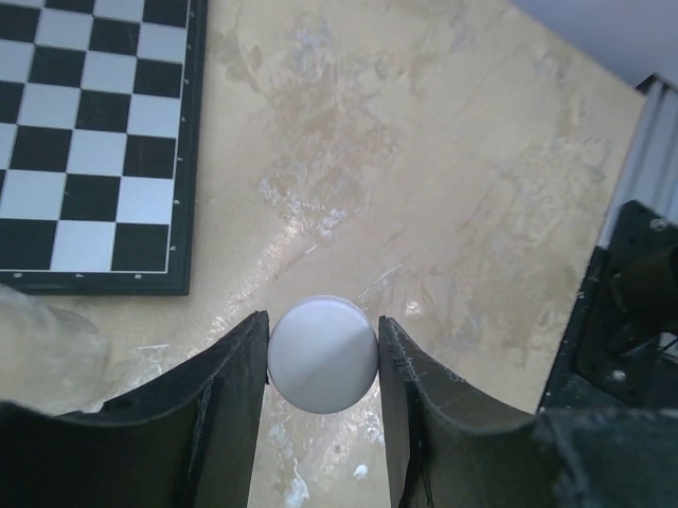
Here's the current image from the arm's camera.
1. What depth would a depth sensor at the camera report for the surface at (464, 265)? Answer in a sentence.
The depth of the surface at (464, 265) is 36.2 cm.
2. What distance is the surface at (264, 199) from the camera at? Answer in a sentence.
Looking through the camera, the surface at (264, 199) is about 33.7 cm away.
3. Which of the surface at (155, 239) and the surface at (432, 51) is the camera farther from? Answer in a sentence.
As for the surface at (155, 239) and the surface at (432, 51), the farther away is the surface at (432, 51).
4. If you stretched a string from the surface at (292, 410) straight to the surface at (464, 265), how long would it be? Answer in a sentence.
The surface at (292, 410) and the surface at (464, 265) are 18.8 cm apart.
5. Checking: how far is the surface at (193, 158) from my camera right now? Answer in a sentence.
The photo places the surface at (193, 158) at a depth of 31.2 cm.
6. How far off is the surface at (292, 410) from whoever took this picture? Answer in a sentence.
The camera sees the surface at (292, 410) at a depth of 29.3 cm.
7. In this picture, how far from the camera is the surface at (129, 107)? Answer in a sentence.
The camera is separated from the surface at (129, 107) by 31.2 cm.
